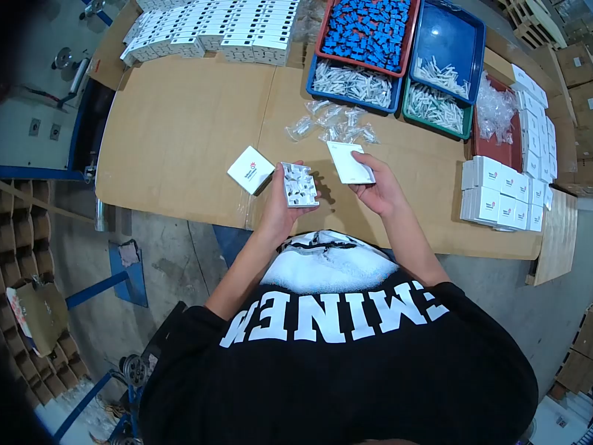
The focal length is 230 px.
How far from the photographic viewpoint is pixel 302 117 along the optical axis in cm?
52.4

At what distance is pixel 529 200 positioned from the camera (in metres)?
0.430

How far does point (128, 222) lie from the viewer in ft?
4.226

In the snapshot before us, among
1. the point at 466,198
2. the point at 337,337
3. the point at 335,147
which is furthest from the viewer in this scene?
the point at 466,198

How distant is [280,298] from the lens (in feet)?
0.977

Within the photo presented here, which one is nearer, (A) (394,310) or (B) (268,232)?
(A) (394,310)

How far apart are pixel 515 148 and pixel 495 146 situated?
103 millimetres

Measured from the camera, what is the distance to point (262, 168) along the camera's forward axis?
20.48 inches

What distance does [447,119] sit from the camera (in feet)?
1.659

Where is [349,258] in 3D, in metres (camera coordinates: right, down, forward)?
(0.092, 0.062, 0.387)

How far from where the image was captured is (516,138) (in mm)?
479

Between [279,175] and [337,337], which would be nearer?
[337,337]

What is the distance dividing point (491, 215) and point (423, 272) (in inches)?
12.36

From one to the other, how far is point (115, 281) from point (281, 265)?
1815 mm

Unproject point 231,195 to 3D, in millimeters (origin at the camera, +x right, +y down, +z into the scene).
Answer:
(-164, -65, 551)

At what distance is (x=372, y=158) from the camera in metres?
0.392

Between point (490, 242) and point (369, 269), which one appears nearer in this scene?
point (369, 269)

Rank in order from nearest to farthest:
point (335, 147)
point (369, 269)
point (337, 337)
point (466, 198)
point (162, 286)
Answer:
point (337, 337), point (369, 269), point (335, 147), point (466, 198), point (162, 286)

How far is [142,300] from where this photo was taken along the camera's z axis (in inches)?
52.94

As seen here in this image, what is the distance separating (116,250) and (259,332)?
1733 millimetres

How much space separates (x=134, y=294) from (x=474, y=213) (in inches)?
79.09

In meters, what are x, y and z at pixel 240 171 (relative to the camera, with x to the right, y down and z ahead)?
(-0.137, -0.119, 0.525)

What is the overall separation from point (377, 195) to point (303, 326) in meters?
0.272
